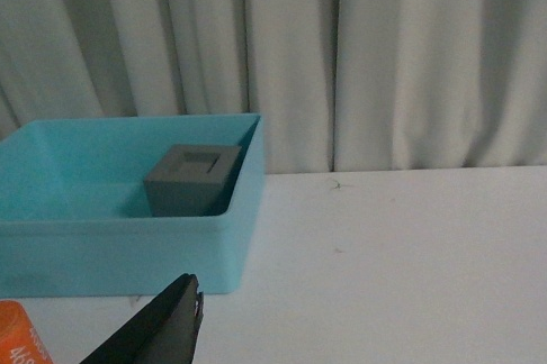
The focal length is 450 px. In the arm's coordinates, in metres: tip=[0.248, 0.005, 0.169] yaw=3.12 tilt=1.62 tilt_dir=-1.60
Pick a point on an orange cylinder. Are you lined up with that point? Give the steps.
Orange cylinder: pixel (7, 360)
Spot straight below the gripper: below the image
Gap right in the image ~ -0.244 m
Gap up in the image ~ 0.145 m
Image right, in the arm's axes = (cos(yaw), sin(yaw)) = (cos(3.12), sin(3.12)) = (-1.000, 0.022)
Image up, in the arm's axes = (-sin(yaw), cos(yaw)) = (-0.022, -1.000)
Move = gap right * image right + gap up * image up = -0.244 * (-1.000, 0.022) + 0.145 * (-0.022, -1.000) = (0.241, -0.150) m
New position = tip + move = (0.248, 0.005) + (0.241, -0.150) = (0.489, -0.145) m
Length of the move = sqrt(0.241**2 + (-0.150)**2) = 0.284 m
Lined up (within 0.02 m)? 0.284 >= 0.02, so no
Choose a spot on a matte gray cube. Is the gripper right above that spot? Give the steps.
Matte gray cube: pixel (190, 183)
Spot straight below the gripper: below the image
Gap right in the image ~ -0.158 m
Gap up in the image ~ 0.346 m
Image right, in the arm's axes = (cos(yaw), sin(yaw)) = (cos(3.12), sin(3.12)) = (-1.000, 0.022)
Image up, in the arm's axes = (-sin(yaw), cos(yaw)) = (-0.022, -1.000)
Move = gap right * image right + gap up * image up = -0.158 * (-1.000, 0.022) + 0.346 * (-0.022, -1.000) = (0.150, -0.349) m
New position = tip + move = (0.248, 0.005) + (0.150, -0.349) = (0.398, -0.344) m
Length of the move = sqrt(0.150**2 + (-0.349)**2) = 0.380 m
Lined up (within 0.02 m)? 0.380 >= 0.02, so no
